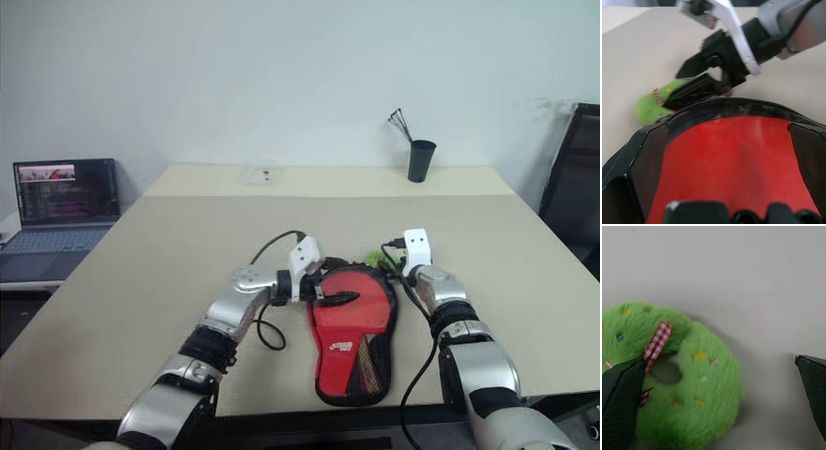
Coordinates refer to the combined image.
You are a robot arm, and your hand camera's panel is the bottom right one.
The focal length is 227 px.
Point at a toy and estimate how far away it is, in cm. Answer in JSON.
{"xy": [689, 390], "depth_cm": 9.2}
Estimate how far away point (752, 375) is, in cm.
10.6
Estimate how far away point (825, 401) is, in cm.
7.9
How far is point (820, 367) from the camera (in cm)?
8.2
